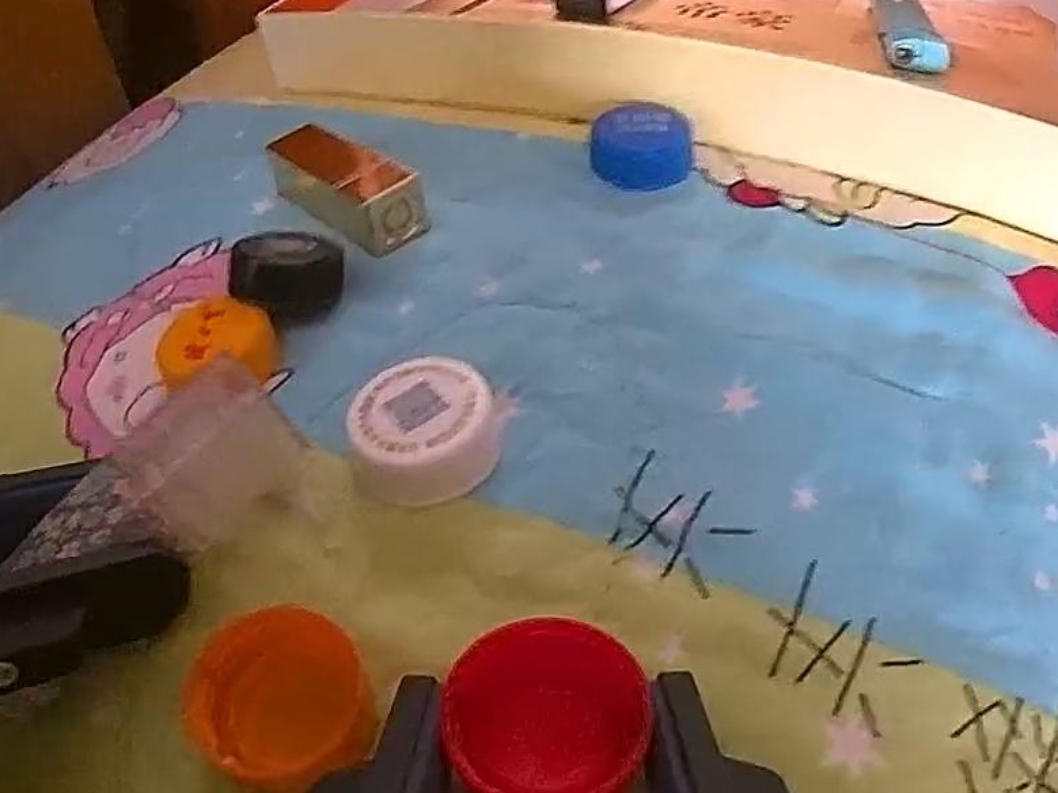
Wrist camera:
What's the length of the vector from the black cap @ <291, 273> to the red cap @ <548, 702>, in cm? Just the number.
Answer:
12.2
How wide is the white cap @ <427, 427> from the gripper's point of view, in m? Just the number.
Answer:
0.029
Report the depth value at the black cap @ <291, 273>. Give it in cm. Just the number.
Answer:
18.8
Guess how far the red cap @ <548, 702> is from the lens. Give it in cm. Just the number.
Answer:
12.2
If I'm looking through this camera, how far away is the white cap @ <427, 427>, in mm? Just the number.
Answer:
157
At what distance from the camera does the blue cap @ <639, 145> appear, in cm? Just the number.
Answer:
21.6
